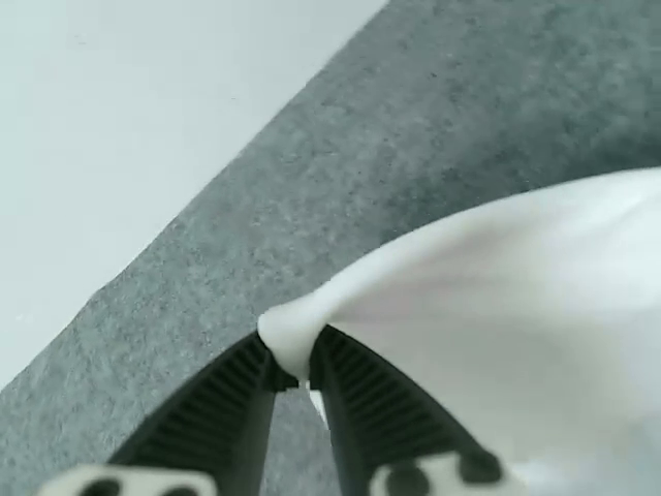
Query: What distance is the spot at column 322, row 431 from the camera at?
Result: About 24.7 centimeters from the camera.
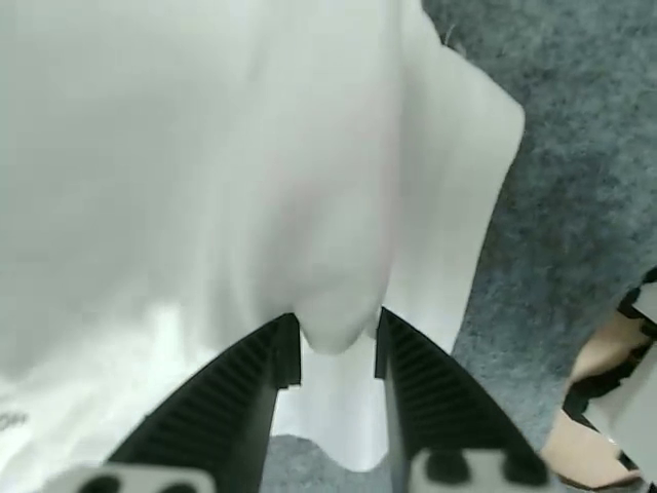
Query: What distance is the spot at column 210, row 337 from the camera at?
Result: About 15.3 centimeters from the camera.
